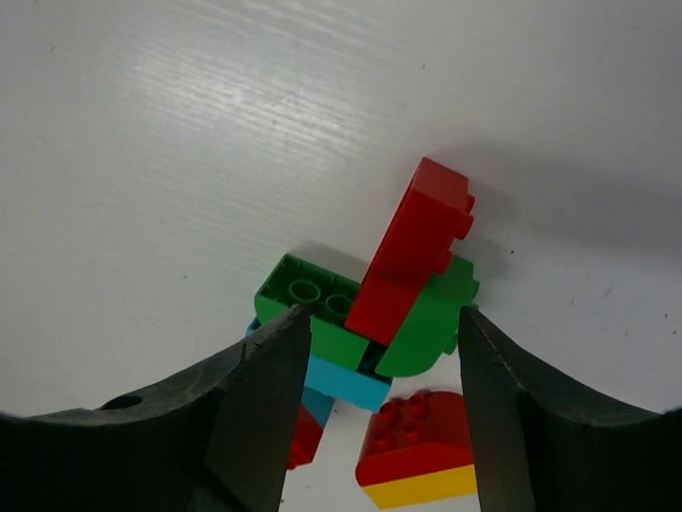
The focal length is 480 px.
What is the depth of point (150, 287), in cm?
23.0
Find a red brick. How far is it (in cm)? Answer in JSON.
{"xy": [414, 241], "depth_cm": 15.8}
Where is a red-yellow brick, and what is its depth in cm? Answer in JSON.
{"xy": [414, 450], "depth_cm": 21.5}
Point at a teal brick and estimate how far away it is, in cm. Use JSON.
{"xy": [347, 384], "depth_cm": 19.9}
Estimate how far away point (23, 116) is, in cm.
19.3
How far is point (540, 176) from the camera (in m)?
0.169
